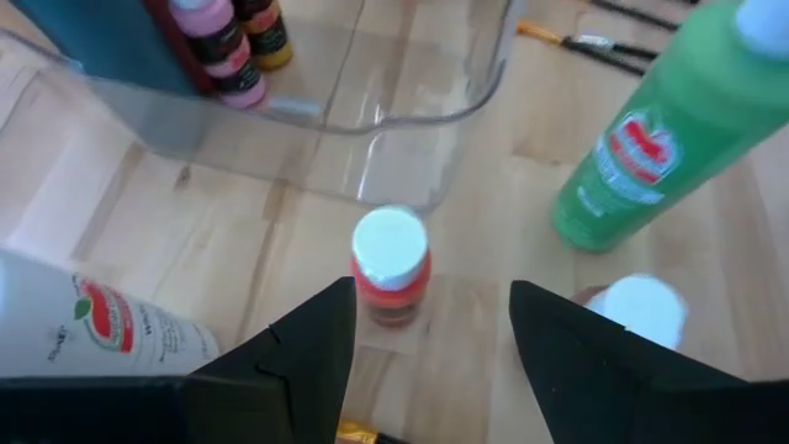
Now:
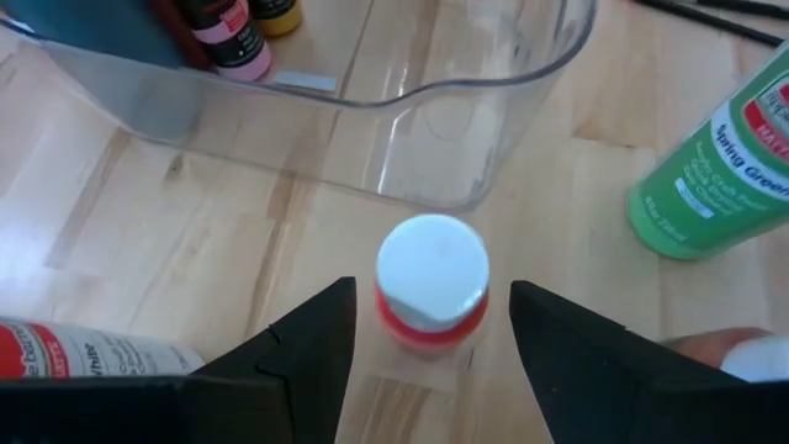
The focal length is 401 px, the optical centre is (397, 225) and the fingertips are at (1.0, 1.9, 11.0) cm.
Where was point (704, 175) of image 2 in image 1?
[593, 184]
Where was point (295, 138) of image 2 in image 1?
[285, 154]
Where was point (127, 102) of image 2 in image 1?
[142, 124]
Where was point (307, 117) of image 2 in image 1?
[295, 139]
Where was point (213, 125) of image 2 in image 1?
[216, 143]
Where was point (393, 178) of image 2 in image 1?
[369, 188]
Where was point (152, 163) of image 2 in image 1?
[163, 173]
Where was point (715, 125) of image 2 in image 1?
[597, 147]
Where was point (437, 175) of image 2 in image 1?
[404, 186]
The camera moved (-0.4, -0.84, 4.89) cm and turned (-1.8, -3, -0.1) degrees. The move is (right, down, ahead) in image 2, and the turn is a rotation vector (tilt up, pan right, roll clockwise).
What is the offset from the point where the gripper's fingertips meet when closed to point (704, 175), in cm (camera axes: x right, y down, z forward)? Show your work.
Match in image 1: (593, 184)
Lens distortion: small
Corrected for the turn = (593, 184) rotated by (1.8, 3, 0.1) degrees = (621, 170)
Shift in x = 621 - 704 = -83 px
Pixels from centre = 621 - 397 = 224 px
Depth = (focal length * move right - pixels from centre * move ahead) / shift = (401 * (-0.4) - 224 * 4.89) / (-83) = (-160.4 - 1095.36) / (-83) = -1255.76 / (-83) = 15.1 cm
Right of the camera ~ 11.7 cm
Down from the camera ~ -1.9 cm
Offset = (right, down, depth) - fingertips = (11.7, -1.9, 15.1) - (1.0, 1.9, 11.0) = (10.7, -3.8, 4.1) cm
Between the fingers? no
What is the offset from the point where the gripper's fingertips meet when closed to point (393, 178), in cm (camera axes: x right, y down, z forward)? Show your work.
Match in image 1: (369, 188)
Lens distortion: small
Corrected for the turn = (369, 188) rotated by (1.8, 3, 0.1) degrees = (390, 175)
Shift in x = 390 - 393 = -3 px, too small to triangulate
Depth ~ 19.1 cm
Right of the camera = (x - centre x) * depth / focal length = (393 - 397) * 19.1 / 401 = -0.2 cm
Down from the camera = (y - centre y) * depth / focal length = (178 - 225) * 19.1 / 401 = -2.2 cm
Offset = (right, down, depth) - fingertips = (-0.2, -2.2, 19.1) - (1.0, 1.9, 11.0) = (-1.2, -4.1, 8.1) cm
Between the fingers? no
